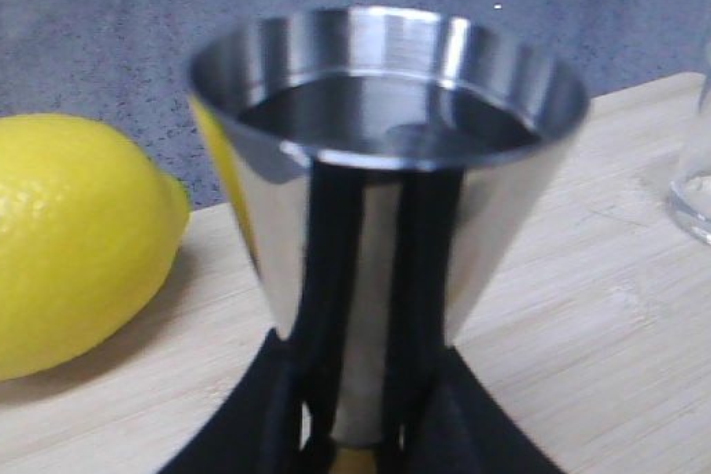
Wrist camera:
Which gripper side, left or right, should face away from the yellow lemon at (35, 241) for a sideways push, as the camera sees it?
right
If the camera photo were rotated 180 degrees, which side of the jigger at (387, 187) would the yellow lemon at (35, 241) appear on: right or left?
right
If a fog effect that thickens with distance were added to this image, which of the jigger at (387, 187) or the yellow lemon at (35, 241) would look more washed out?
the yellow lemon
